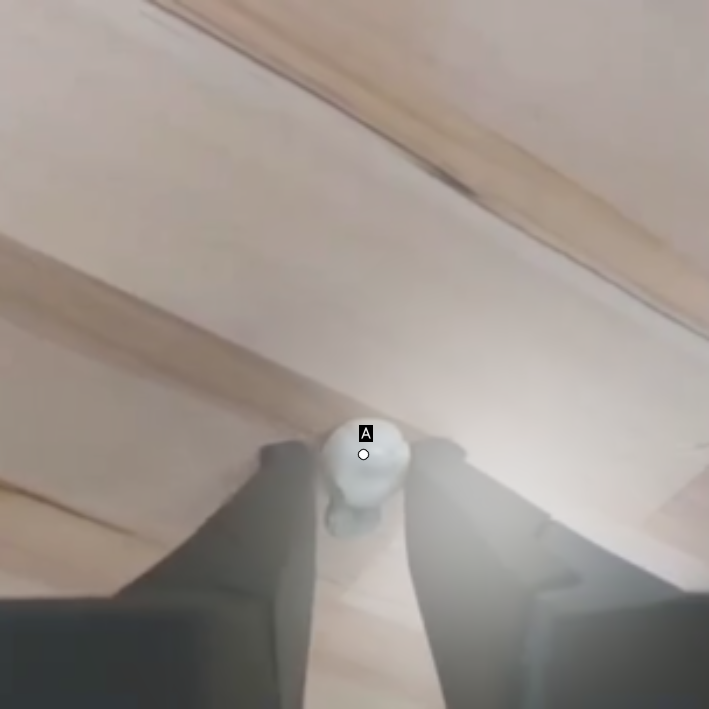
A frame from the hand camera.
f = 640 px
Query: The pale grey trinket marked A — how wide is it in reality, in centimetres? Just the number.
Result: 1.1
